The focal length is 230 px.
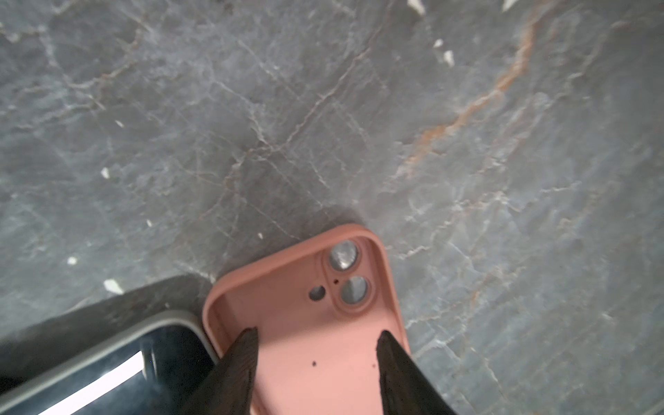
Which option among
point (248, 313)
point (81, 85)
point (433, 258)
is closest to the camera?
point (81, 85)

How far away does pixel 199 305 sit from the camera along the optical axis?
9.3 cm

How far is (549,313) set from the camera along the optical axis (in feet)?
0.49

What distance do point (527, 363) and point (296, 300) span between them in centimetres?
16.9

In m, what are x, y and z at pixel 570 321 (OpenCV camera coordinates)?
(0.171, 0.071, 0.157)

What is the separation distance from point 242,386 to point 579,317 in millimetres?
220

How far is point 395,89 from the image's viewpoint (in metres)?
0.10

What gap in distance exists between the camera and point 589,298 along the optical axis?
15.7 centimetres

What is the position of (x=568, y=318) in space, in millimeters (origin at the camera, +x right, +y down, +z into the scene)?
(169, 69, 156)

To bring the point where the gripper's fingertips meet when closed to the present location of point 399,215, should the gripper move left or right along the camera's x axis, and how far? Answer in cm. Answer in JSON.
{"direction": "right", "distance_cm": 3.9}

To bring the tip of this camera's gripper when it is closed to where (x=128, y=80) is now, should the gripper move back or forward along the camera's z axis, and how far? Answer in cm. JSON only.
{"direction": "back", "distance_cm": 2.0}

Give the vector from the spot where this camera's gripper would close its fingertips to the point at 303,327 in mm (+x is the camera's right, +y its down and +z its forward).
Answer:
(-6, 0, 10)

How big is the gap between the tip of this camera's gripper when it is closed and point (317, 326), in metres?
0.01

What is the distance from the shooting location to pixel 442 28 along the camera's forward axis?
0.317 ft

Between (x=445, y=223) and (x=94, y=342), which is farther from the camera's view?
(x=445, y=223)

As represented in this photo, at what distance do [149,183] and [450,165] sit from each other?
0.13m

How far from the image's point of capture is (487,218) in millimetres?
122

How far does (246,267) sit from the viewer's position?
0.09 metres

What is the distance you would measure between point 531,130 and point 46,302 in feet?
0.71

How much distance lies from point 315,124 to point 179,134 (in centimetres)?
4.9

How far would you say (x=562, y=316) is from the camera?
15.4 cm

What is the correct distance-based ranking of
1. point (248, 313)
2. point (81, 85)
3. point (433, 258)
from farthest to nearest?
point (433, 258)
point (248, 313)
point (81, 85)

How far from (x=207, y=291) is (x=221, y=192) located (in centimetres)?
3.8

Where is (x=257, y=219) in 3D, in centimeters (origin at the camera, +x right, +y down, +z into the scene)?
(-2.4, 0.4, 9.3)

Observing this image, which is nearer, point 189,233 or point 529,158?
point 189,233

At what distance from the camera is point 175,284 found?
9.0cm
